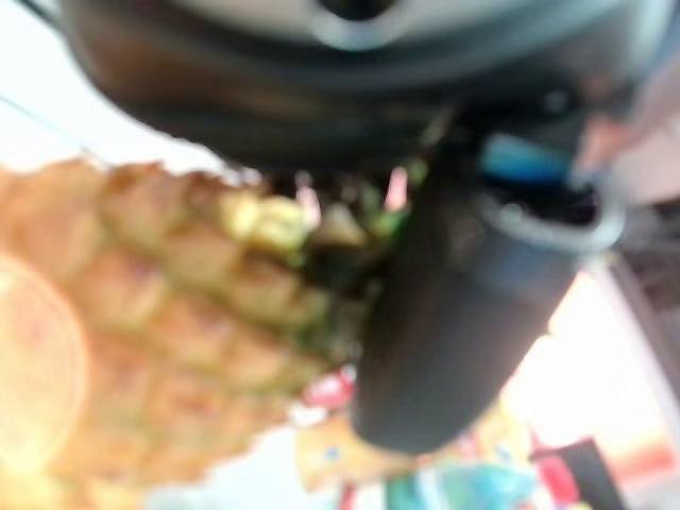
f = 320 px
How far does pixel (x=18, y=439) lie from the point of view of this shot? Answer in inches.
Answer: 2.8
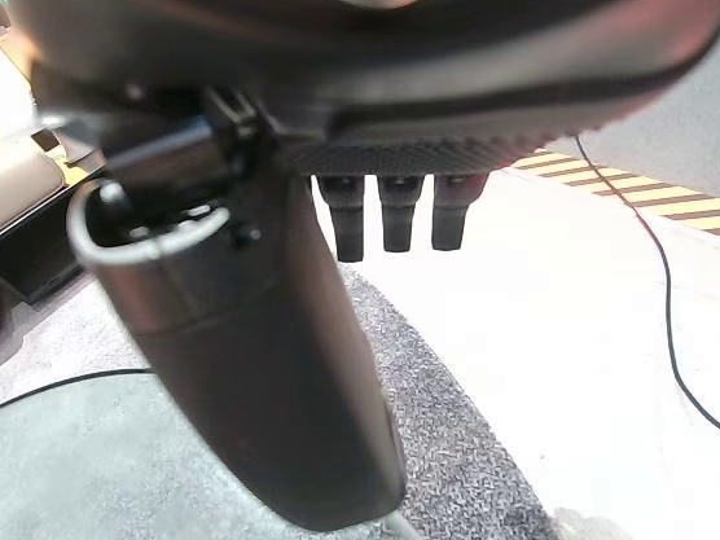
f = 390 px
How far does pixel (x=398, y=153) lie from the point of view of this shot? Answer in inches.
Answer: 2.5
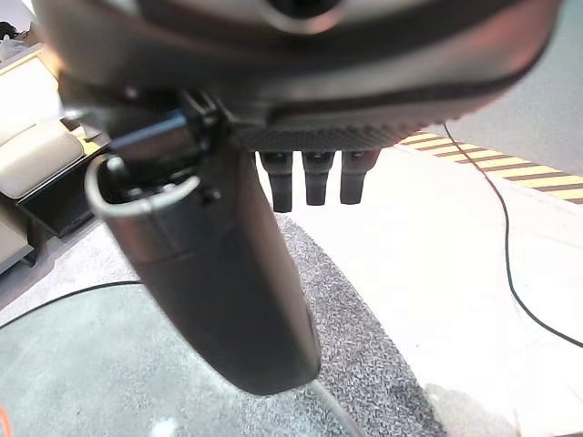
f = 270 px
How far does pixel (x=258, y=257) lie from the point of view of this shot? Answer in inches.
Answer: 2.7
